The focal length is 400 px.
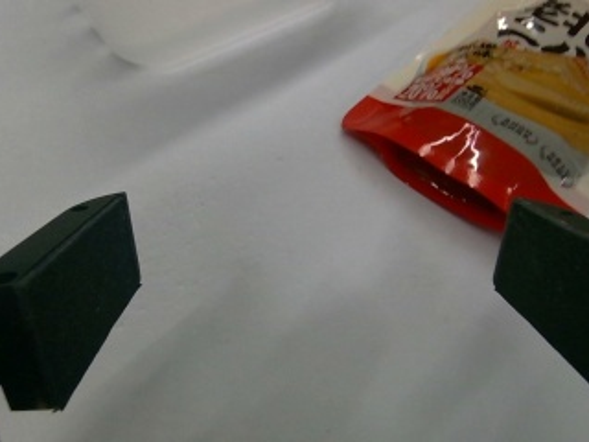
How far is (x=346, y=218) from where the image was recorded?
142 mm

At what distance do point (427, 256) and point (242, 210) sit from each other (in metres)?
0.066

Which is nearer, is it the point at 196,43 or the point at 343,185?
the point at 343,185

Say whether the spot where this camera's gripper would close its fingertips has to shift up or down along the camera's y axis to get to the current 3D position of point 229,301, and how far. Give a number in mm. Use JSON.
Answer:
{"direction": "down", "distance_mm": 23}

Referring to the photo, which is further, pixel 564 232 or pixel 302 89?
pixel 302 89

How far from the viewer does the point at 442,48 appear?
18.3 cm

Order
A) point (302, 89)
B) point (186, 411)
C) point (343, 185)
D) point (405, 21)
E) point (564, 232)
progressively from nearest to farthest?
point (564, 232) → point (186, 411) → point (343, 185) → point (302, 89) → point (405, 21)

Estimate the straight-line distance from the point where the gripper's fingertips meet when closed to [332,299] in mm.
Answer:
27

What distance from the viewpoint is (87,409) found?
0.108 meters

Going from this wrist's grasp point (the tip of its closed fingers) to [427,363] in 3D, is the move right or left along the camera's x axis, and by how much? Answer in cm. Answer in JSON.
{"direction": "right", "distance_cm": 3.0}

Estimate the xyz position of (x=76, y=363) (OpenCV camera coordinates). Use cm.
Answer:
(-3.9, 2.6, 7.0)

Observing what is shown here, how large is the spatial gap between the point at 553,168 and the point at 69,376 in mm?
148

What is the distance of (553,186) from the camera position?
13.1 cm

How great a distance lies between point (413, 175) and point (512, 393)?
77 mm

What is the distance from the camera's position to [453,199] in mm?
144

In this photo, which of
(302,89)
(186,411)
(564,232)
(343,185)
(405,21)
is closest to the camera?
(564,232)

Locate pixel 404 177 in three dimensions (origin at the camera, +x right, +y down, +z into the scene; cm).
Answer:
(4.1, -1.6, 15.2)

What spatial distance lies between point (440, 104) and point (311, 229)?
0.067 metres

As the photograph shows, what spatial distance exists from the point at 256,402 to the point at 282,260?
0.145 feet

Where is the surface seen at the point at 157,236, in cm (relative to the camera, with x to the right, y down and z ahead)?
(-4.7, 0.5, 13.7)

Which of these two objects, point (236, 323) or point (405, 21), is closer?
point (236, 323)

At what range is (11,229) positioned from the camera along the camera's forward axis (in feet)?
0.450

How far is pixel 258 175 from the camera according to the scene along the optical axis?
15.1 centimetres

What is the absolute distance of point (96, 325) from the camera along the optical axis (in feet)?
0.251

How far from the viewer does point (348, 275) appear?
0.428 ft

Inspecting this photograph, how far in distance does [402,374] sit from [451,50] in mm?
141

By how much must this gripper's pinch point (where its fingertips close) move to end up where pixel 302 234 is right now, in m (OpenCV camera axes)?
(-0.005, 0.003, 0.026)
